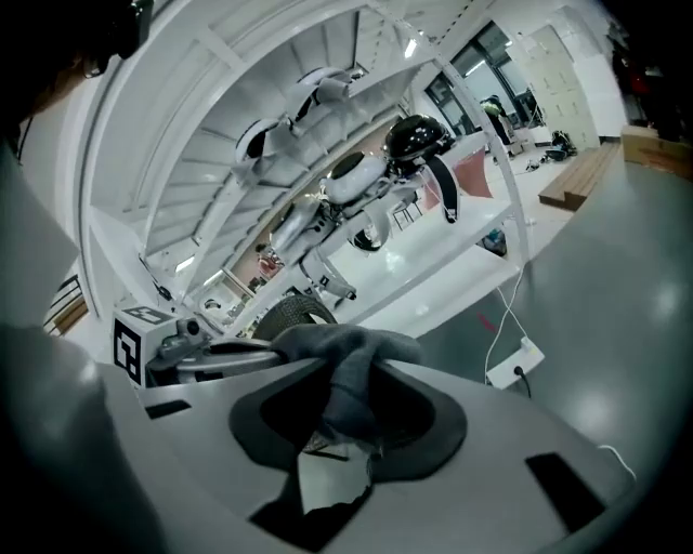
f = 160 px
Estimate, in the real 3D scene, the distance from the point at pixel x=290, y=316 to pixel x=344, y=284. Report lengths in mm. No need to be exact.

287

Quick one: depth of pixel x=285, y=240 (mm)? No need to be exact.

690

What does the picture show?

A fisheye view of a bright indoor workspace, with a gripper holding dark grey cloth in front of a white rack hung with rounded white and black gear.

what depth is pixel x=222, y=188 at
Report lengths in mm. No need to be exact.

1018

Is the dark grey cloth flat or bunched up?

Bunched up

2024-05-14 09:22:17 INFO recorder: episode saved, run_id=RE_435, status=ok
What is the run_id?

RE_435

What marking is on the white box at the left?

A black-and-white square tag

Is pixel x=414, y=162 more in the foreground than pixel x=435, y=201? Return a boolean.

true

